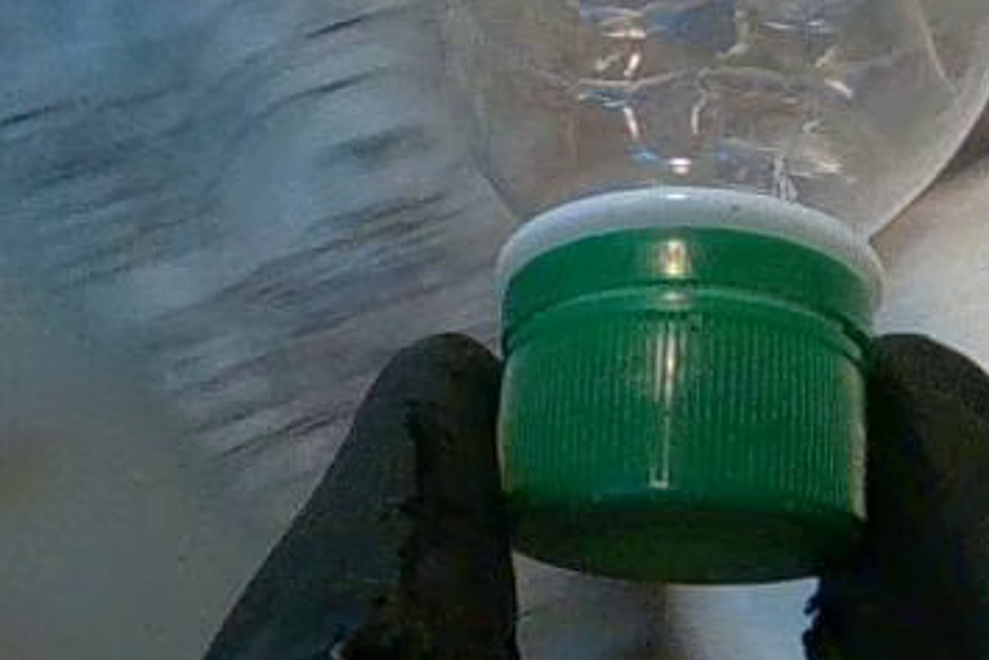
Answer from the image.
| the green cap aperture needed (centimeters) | 2.7 |
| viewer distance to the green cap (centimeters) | 7.5 |
